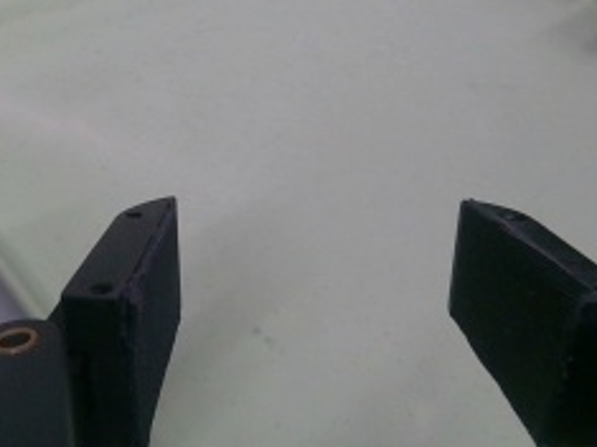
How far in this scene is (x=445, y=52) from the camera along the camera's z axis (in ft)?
0.834

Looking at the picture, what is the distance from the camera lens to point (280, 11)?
0.220 m

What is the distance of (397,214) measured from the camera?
190 mm

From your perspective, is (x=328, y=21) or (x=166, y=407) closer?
(x=166, y=407)

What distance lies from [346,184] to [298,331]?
0.058m

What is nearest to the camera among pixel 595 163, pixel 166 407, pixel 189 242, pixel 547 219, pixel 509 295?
pixel 509 295

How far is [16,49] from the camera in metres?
0.159

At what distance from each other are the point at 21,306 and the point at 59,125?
0.196 ft

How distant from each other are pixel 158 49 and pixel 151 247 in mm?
119

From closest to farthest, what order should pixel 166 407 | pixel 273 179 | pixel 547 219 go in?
pixel 166 407 < pixel 273 179 < pixel 547 219

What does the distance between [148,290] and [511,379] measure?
5.8cm

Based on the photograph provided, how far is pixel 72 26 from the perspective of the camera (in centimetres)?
17.2

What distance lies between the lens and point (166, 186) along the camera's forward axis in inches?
6.17

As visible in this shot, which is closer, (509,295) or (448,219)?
(509,295)

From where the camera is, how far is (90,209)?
0.470 ft

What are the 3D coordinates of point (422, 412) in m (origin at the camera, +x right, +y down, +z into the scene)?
(0.034, 0.053, 0.155)

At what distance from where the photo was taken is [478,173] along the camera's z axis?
0.220 m

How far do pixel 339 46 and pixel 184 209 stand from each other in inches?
4.22

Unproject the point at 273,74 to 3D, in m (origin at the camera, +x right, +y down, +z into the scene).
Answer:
(-0.009, -0.053, 0.199)

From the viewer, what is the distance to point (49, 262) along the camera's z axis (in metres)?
0.132

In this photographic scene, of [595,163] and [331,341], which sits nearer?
[331,341]

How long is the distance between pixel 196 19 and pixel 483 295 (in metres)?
0.149

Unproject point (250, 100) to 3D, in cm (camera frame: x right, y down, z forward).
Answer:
(-1.7, -4.2, 18.8)
